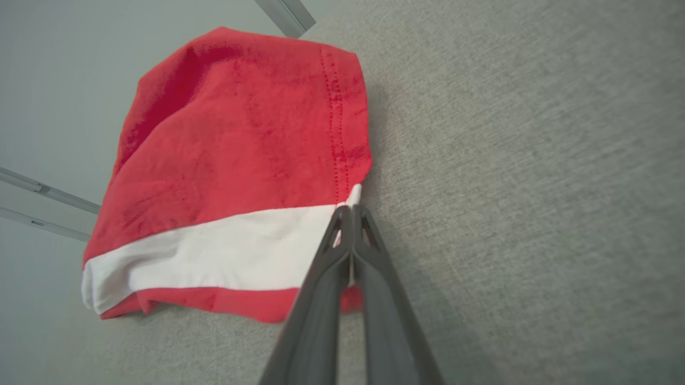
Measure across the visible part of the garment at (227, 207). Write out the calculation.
True span ~ 15.3 cm
Endpoints: (197, 307), (279, 38)
Apparent span = sqrt((279 - 197)**2 + (307 - 38)**2) = 281 px
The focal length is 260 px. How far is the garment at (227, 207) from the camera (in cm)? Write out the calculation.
Distance = focal length * true span / apparent span = 260 * 15.3 / 281 = 14.2 cm
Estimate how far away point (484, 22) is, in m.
0.128
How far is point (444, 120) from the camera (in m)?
0.116
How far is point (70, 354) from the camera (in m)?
0.283
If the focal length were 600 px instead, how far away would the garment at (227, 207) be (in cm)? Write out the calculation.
Distance = focal length * true span / apparent span = 600 * 15.3 / 281 = 32.7 cm
